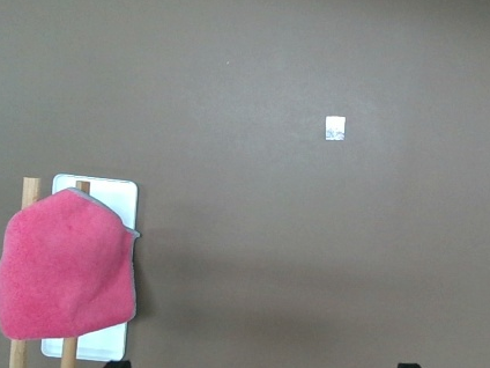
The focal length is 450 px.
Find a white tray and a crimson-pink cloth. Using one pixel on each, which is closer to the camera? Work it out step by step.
White tray: at (104, 344), depth ≈ 58.4 cm
Crimson-pink cloth: at (64, 278), depth ≈ 46.0 cm
Compare the depths: 46.0 < 58.4
Answer: crimson-pink cloth
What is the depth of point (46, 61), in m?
0.563
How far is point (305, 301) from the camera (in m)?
0.597
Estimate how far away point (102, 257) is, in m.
0.495
